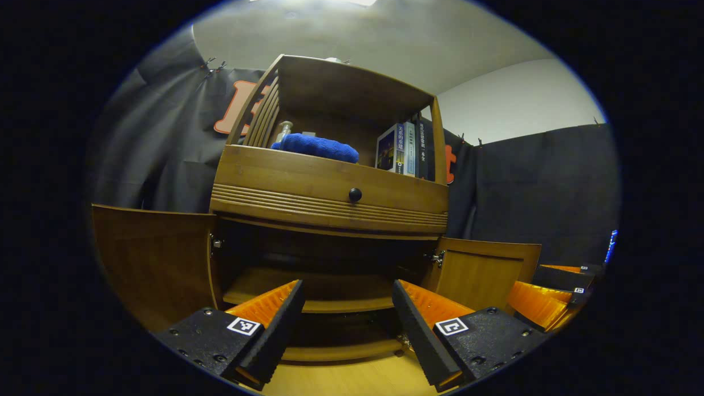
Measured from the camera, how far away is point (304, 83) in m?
0.52

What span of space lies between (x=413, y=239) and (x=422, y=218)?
56 mm

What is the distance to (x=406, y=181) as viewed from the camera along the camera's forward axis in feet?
1.23

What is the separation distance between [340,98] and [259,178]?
20.35 inches

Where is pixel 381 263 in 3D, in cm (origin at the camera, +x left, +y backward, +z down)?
(-11.6, -65.9, 28.7)

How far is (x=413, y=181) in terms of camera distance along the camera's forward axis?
0.38 metres

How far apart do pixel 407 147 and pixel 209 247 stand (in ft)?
1.93

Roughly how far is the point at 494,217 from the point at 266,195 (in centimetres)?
121.8

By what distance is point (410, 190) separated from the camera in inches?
14.76

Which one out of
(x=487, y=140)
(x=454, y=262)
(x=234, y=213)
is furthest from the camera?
(x=487, y=140)

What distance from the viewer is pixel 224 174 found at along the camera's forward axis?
268 mm

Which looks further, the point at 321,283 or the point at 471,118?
the point at 471,118

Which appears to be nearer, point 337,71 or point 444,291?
point 444,291

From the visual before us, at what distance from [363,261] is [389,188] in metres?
0.43

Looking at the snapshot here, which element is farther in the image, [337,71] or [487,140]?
[487,140]

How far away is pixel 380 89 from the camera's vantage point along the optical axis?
1.718ft

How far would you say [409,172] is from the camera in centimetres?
50.6

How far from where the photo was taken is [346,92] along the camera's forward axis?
1.841ft

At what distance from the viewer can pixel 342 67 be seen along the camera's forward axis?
43.7cm

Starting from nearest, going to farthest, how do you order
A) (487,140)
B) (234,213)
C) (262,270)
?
1. (234,213)
2. (262,270)
3. (487,140)

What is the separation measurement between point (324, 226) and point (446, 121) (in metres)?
1.75

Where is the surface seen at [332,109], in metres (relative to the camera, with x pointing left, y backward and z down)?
(0.081, -0.678, -0.421)

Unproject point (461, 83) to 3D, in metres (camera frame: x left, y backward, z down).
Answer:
(-1.185, -1.321, -1.399)
